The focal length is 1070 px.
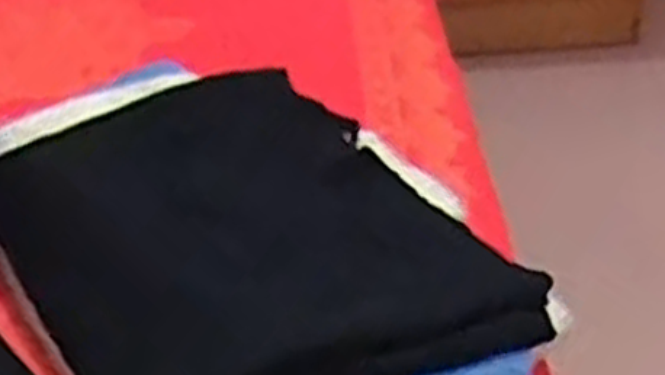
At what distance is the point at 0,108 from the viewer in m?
0.993

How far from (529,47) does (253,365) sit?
1.370 meters

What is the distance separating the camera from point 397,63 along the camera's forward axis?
3.363 feet

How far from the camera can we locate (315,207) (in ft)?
2.342

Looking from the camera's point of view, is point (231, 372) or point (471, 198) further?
point (471, 198)

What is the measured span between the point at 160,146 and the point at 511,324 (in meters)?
0.279

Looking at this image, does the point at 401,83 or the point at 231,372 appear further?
the point at 401,83

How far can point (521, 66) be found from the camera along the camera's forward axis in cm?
190.2

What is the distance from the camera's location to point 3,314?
0.742 m

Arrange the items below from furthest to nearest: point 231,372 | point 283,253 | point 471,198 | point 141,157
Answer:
point 471,198 > point 141,157 > point 283,253 > point 231,372

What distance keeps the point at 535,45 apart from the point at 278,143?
1175 mm

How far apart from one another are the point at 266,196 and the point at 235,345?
130 millimetres

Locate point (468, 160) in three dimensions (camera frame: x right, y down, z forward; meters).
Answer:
(0.114, -0.022, 0.889)

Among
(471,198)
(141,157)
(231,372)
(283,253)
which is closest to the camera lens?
(231,372)

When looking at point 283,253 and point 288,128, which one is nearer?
point 283,253

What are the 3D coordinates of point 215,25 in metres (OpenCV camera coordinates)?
(-0.118, -0.165, 1.098)

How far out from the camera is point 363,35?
1.062m

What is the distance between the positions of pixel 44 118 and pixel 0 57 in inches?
10.65

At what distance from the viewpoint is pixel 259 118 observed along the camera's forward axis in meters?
0.800

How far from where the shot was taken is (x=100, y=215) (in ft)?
2.434

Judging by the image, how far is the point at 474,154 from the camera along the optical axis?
907 mm

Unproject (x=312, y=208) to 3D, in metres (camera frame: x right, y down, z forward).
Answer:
(-0.012, 0.014, 0.711)

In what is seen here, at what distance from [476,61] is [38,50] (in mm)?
998
